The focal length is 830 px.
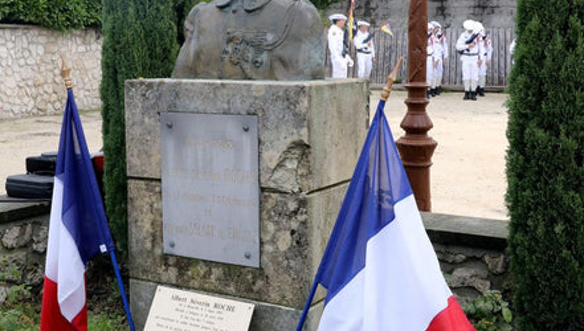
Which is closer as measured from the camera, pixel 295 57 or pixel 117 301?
pixel 295 57

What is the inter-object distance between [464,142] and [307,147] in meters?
9.79

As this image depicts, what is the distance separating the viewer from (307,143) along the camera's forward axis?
3782 mm

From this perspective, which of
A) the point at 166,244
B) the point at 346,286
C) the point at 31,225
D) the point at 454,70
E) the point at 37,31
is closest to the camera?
the point at 346,286

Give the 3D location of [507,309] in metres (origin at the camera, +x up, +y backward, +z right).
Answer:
(-0.77, -4.49, 1.15)

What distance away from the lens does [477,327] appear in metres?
4.46

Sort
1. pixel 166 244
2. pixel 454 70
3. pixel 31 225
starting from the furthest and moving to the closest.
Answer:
pixel 454 70 → pixel 31 225 → pixel 166 244

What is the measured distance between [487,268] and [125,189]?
250 centimetres

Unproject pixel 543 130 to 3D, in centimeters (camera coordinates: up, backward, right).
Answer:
(18, -439, 131)

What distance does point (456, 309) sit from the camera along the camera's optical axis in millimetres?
3447

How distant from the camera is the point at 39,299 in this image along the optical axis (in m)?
5.88

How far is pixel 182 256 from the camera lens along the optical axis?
13.9 ft

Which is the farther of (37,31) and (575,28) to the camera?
(37,31)

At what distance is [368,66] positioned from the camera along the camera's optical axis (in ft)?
80.8

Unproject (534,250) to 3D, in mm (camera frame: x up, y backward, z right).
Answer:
(-449, -4433, 1275)

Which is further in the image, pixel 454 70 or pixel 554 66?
pixel 454 70

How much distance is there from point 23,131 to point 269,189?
1150 cm

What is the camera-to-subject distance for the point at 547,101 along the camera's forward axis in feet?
14.3

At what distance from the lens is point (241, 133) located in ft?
12.9

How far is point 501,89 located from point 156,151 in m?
22.2

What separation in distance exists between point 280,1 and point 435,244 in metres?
1.87

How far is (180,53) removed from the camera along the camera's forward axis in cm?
440

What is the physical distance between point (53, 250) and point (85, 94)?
572 inches
